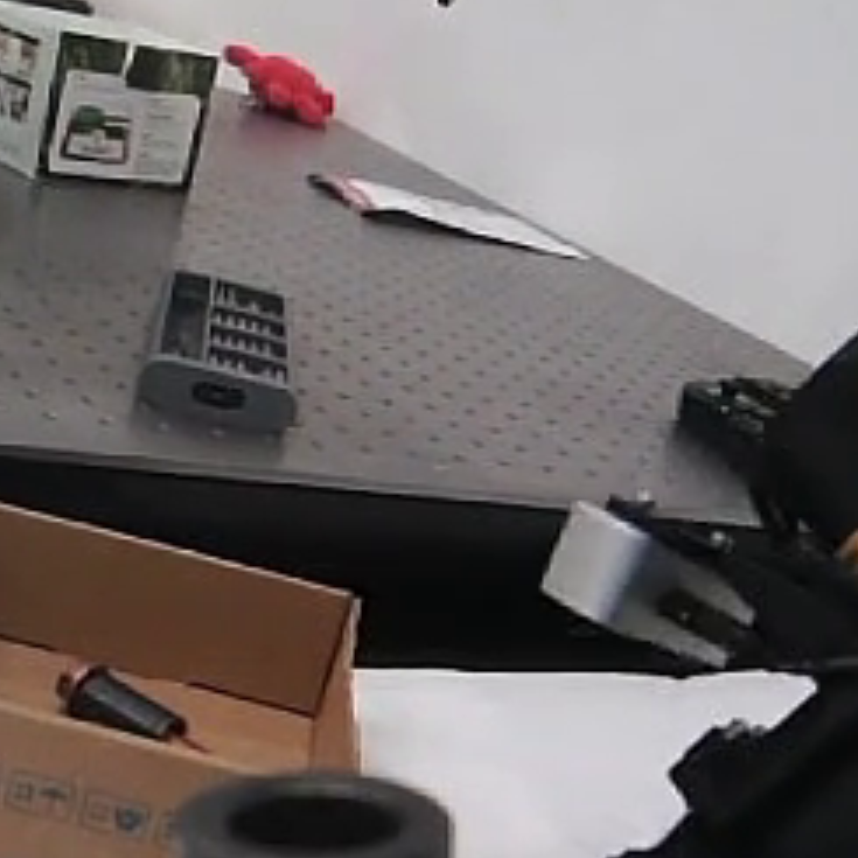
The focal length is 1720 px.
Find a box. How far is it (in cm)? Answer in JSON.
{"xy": [64, 96], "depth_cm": 111.5}
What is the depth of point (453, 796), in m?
0.602
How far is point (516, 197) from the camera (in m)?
1.552
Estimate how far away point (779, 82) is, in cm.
125.7
